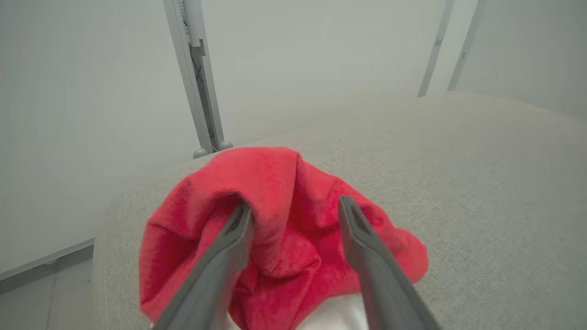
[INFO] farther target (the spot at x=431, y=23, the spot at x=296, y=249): the spot at x=431, y=23
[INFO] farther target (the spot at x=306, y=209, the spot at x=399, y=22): the spot at x=399, y=22
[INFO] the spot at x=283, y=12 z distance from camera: 58.9 centimetres
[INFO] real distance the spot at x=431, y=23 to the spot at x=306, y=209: 122.5 centimetres
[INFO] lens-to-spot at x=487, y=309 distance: 14.8 centimetres
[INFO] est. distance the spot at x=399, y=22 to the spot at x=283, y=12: 51.7 centimetres
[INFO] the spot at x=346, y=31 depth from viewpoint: 72.6 centimetres
